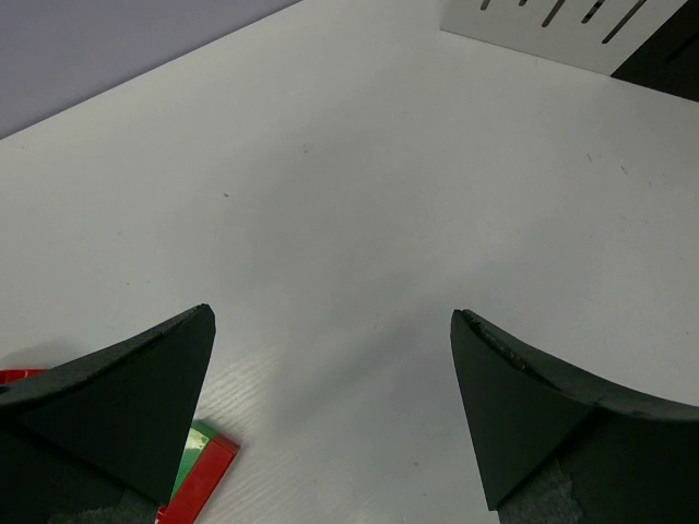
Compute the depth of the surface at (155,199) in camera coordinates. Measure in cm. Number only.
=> 36.2
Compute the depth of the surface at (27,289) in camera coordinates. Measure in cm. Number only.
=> 33.3
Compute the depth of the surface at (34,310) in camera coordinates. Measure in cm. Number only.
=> 32.9
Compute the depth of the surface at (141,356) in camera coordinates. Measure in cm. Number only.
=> 9.9
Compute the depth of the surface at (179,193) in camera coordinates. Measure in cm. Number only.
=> 36.6
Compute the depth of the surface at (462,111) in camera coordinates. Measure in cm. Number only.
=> 41.6
